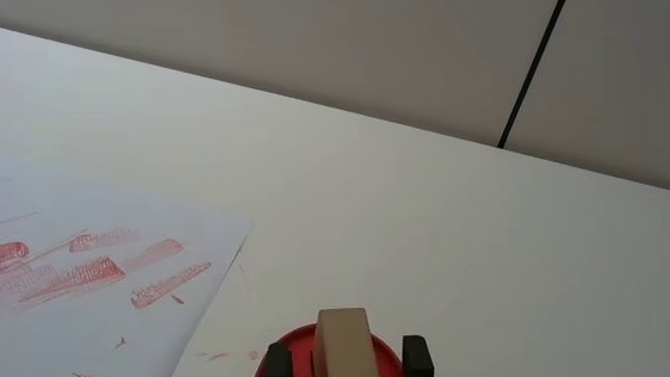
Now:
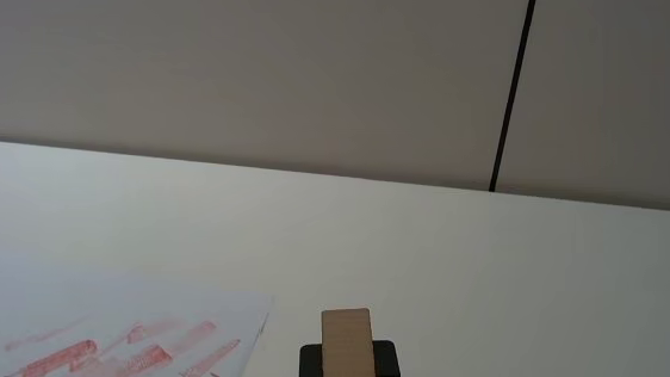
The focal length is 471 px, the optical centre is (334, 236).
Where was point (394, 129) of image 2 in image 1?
[408, 61]
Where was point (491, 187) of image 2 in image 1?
[500, 144]
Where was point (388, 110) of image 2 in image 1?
[406, 36]
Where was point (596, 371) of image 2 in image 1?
[610, 342]
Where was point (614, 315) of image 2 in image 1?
[627, 287]
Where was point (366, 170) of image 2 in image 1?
[367, 106]
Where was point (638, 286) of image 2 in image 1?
[651, 262]
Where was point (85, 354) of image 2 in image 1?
[12, 258]
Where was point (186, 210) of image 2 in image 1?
[156, 118]
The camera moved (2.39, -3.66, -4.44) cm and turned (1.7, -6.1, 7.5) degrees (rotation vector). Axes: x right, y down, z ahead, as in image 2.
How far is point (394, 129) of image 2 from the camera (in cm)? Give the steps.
Same point in image 1: (408, 61)
Lens distortion: small
Corrected for the turn = (408, 61) rotated by (-1.7, 6.1, -7.5) degrees = (436, 62)
Parallax in y = 62 - 129 = -67 px
Pixels from centre = 62 - 236 = -174 px
Depth = (focal length · move down - pixels from centre · move ahead) / parallax = (471 · (-3.66) - (-174) · (-4.44)) / (-67) = (-1723.86 - 772.56) / (-67) = -2496.42 / (-67) = 37.3 cm
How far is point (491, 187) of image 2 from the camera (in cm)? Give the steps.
Same point in image 1: (500, 144)
Lens distortion: small
Corrected for the turn = (500, 144) rotated by (-1.7, 6.1, -7.5) degrees = (544, 130)
Parallax in y = 130 - 187 = -57 px
Pixels from centre = 130 - 236 = -106 px
Depth = (focal length · move down - pixels from centre · move ahead) / parallax = (471 · (-3.66) - (-106) · (-4.44)) / (-57) = (-1723.86 - 470.64) / (-57) = -2194.5 / (-57) = 38.5 cm
